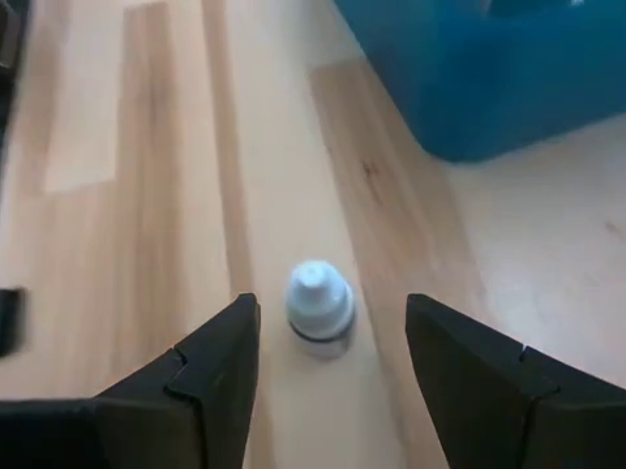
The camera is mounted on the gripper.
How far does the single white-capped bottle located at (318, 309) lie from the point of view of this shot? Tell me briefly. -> The camera is 9.9 cm from the single white-capped bottle located at (318, 309).
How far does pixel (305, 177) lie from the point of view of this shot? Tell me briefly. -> The camera is 16.4 cm from pixel (305, 177).
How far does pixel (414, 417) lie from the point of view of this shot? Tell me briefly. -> The camera is 12.3 cm from pixel (414, 417).
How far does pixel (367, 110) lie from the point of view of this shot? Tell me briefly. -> The camera is 17.5 cm from pixel (367, 110).
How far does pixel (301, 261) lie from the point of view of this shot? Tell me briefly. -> The camera is 14.9 cm from pixel (301, 261).
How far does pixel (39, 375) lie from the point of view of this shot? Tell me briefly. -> The camera is 13.7 cm from pixel (39, 375).
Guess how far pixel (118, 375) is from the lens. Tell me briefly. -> I'd estimate 13.6 cm.
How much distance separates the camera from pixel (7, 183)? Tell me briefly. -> The camera is 17.7 cm from pixel (7, 183).
